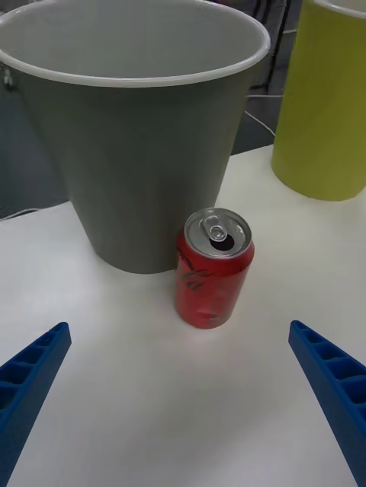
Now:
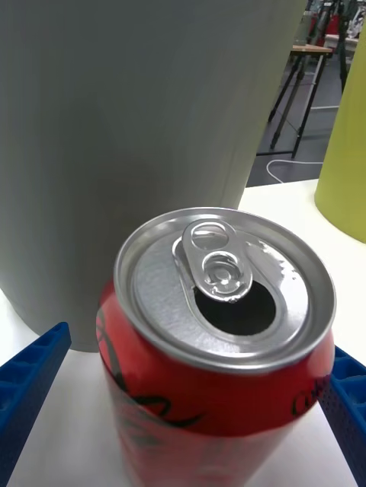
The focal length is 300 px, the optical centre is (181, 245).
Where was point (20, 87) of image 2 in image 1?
[140, 174]
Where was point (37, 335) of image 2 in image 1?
[117, 268]
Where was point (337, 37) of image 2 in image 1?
out of view
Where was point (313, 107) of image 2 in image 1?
[285, 32]
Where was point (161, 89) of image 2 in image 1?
[189, 166]
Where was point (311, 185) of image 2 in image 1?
[269, 150]
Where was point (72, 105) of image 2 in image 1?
[158, 176]
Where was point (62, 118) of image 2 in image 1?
[153, 181]
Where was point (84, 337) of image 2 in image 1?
[145, 266]
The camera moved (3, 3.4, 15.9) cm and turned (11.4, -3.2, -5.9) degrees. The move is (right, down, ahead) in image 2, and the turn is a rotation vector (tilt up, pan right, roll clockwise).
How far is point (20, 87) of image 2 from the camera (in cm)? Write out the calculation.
In image 1: (140, 174)
Lens distortion: small
With the camera's turn undone = (140, 174) rotated by (-11.4, 3.2, 5.9) degrees = (162, 232)
Disparity in y = 232 - 87 = 145 px
Pixels from centre = 232 - 245 = -13 px
Depth = (focal length · move down - pixels from centre · move ahead) / disparity = (300 · 3.4 - (-13) · 15.9) / 145 = (1020 - (-206.7)) / 145 = 1226.7 / 145 = 8.5 cm
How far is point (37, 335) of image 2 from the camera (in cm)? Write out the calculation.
In image 1: (117, 268)
Lens distortion: small
With the camera's turn undone = (117, 268) rotated by (-11.4, 3.2, 5.9) degrees = (127, 323)
Disparity in x = 127 - 37 = 90 px
Pixels from centre = 127 - 181 = -54 px
Depth = (focal length · move right - pixels from centre · move ahead) / disparity = (300 · 3 - (-54) · 15.9) / 90 = (900 - (-858.6)) / 90 = 1758.6 / 90 = 19.5 cm
